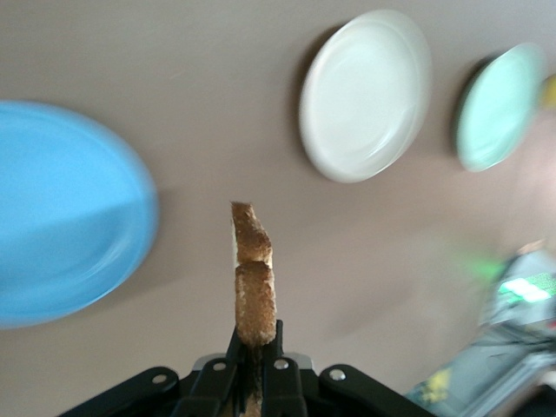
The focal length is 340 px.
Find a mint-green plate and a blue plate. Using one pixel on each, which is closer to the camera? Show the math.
Mint-green plate: pixel (500, 97), depth ≈ 58.6 cm
Blue plate: pixel (80, 208), depth ≈ 31.9 cm
Comparison: 31.9 < 58.6
Closer to the camera: blue plate
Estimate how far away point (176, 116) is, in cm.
34.0
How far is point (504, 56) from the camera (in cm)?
52.4
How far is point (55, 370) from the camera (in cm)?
37.4
